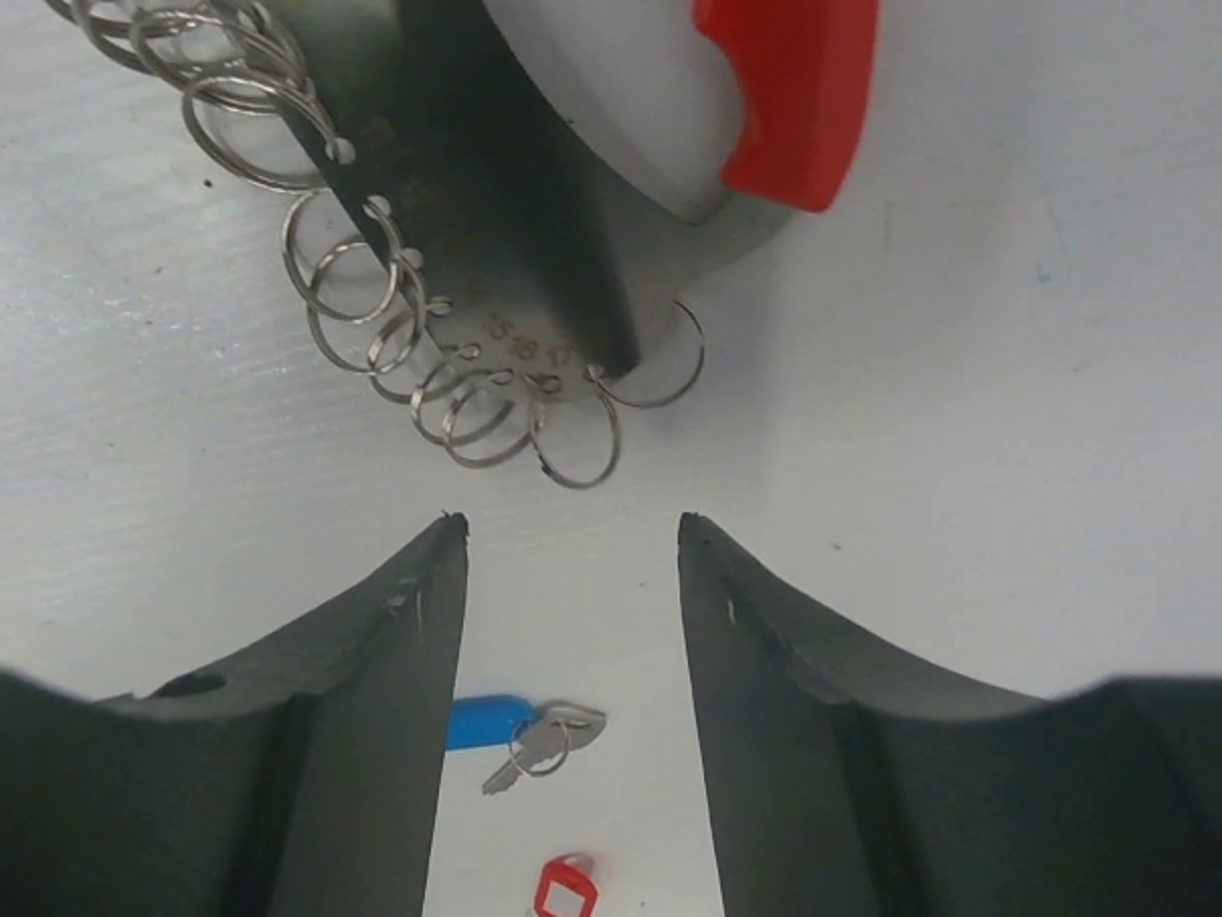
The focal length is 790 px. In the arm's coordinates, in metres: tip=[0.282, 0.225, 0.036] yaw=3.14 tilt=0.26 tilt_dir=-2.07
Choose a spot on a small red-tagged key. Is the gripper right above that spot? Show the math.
Small red-tagged key: pixel (559, 877)
Going straight down, the gripper lands at: (556, 453)
Offset right in the picture: about -0.004 m
Offset up in the picture: about -0.198 m
Picture right, in the arm's axes = (cos(yaw), sin(yaw)) = (cos(3.14), sin(3.14)) = (-1.000, 0.002)
Picture up, in the arm's axes = (-sin(yaw), cos(yaw)) = (-0.002, -1.000)
Move = offset right * picture right + offset up * picture up = -0.004 * (-1.000, 0.002) + (-0.198) * (-0.002, -1.000) = (0.004, 0.198) m
Goal = tip + move = (0.282, 0.225) + (0.004, 0.198) = (0.286, 0.423) m
Length of the move = sqrt(0.004^2 + 0.198^2) = 0.198 m
Lined up (within 0.02 m)? 0.198 >= 0.02, so no
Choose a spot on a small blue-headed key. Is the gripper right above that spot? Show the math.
Small blue-headed key: pixel (482, 723)
Going straight down, the gripper lands at: (556, 453)
Offset right in the picture: about -0.024 m
Offset up in the picture: about -0.095 m
Picture right, in the arm's axes = (cos(yaw), sin(yaw)) = (cos(3.14), sin(3.14)) = (-1.000, 0.002)
Picture up, in the arm's axes = (-sin(yaw), cos(yaw)) = (-0.002, -1.000)
Move = offset right * picture right + offset up * picture up = -0.024 * (-1.000, 0.002) + (-0.095) * (-0.002, -1.000) = (0.024, 0.095) m
Goal = tip + move = (0.282, 0.225) + (0.024, 0.095) = (0.306, 0.320) m
Length of the move = sqrt(0.024^2 + 0.095^2) = 0.098 m
Lined up (within 0.02 m)? 0.098 >= 0.02, so no
